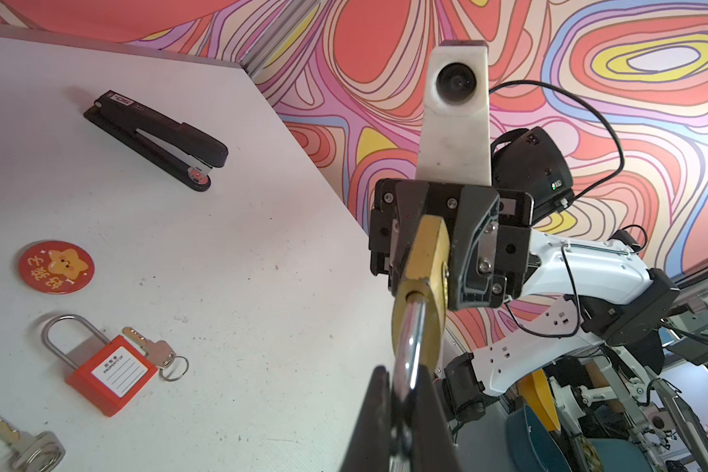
length the padlock at (117, 371) please
Tell me briefly.
Answer:
I'd say 0.093 metres.
Which is the more faraway one, the round red badge at (56, 265) or the black stapler at (171, 143)? Tell me briefly.
Answer:
Farther: the black stapler
Hey, how wide's the black stapler at (171, 143)? Tell me briefly.
Answer:
0.061 metres or so.
Could you work out the distance between the round red badge at (56, 265) and the padlock at (117, 371)? Tell me briefly.
Answer:
It's about 0.107 metres.
Need depth of the padlock at (117, 371) from the camera. Tell me briefly.
Answer:
0.271 metres.
